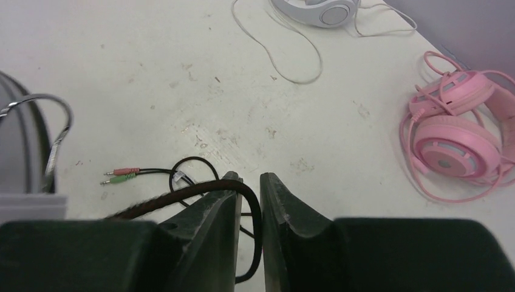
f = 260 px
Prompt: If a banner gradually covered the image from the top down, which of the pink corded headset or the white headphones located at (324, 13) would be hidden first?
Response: the white headphones

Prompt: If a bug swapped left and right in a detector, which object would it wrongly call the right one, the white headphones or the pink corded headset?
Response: the white headphones

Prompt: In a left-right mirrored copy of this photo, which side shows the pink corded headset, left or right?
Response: left

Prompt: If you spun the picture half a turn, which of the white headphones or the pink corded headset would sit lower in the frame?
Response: the white headphones

